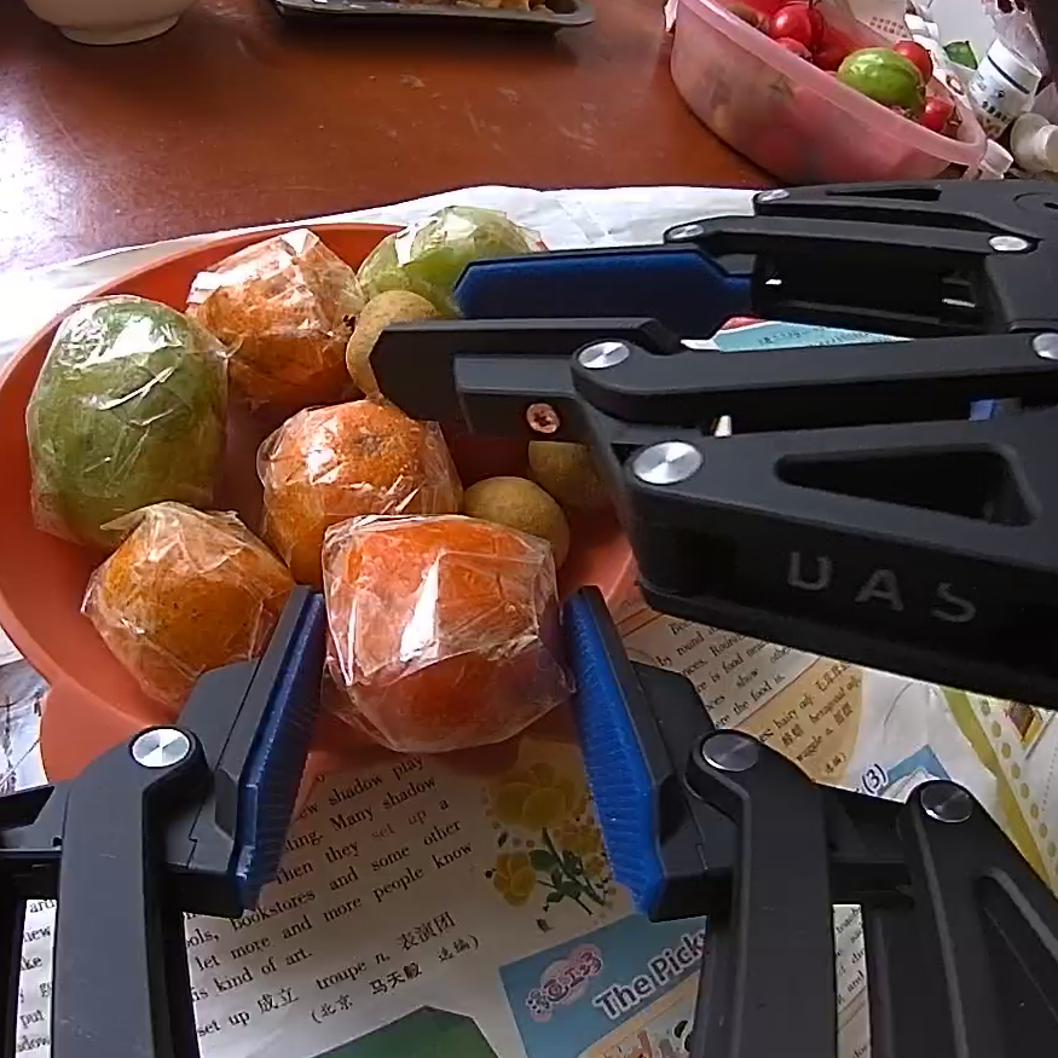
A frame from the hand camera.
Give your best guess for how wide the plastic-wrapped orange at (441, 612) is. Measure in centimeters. 3.4
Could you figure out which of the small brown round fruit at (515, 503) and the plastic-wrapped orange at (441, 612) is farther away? small brown round fruit
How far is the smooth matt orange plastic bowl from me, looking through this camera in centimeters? 12.8
